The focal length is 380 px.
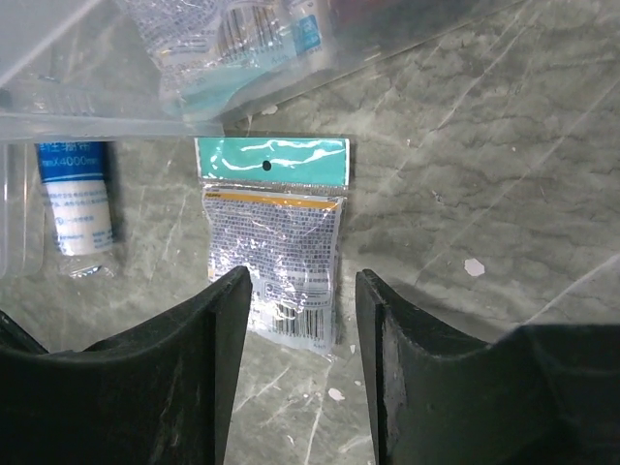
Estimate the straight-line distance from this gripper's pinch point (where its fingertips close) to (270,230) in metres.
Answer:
0.041

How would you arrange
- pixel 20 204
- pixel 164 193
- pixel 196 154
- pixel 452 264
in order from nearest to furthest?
pixel 452 264
pixel 196 154
pixel 164 193
pixel 20 204

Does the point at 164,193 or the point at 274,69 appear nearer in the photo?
the point at 274,69

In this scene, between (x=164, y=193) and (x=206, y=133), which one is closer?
(x=206, y=133)

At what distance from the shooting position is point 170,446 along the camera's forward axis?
0.238 feet

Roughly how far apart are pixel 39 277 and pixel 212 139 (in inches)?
8.97

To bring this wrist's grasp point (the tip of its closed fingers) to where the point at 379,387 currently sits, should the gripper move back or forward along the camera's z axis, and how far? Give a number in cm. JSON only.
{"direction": "back", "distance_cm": 5.4}

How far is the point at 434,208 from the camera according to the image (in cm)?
14.8

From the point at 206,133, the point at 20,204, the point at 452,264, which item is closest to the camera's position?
the point at 452,264

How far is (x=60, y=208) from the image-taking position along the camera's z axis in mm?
219

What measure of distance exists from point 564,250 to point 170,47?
0.164 meters

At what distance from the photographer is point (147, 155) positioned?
0.219 metres

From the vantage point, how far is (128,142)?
0.225 meters

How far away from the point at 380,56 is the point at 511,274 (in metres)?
0.096

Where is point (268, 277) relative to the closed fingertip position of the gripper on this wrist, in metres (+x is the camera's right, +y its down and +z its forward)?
(-0.020, 0.006, 0.035)

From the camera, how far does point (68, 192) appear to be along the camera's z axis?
0.713 feet

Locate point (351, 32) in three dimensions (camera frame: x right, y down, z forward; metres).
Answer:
(0.013, -0.073, 0.141)

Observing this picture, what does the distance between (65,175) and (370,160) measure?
176 mm

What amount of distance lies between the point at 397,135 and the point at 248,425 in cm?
18.4

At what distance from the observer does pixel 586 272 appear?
12.8 centimetres

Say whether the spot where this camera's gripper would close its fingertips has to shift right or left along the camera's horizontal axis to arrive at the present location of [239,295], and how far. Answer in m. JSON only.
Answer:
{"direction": "left", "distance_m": 0.024}

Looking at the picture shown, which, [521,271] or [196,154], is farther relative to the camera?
[196,154]

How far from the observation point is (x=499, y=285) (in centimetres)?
14.3

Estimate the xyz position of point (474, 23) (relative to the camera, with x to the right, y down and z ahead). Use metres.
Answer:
(0.054, -0.071, 0.130)

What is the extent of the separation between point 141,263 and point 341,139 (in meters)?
0.158

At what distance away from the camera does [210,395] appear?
9.6 centimetres

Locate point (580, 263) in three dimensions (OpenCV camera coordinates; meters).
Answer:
(0.090, 0.012, 0.129)
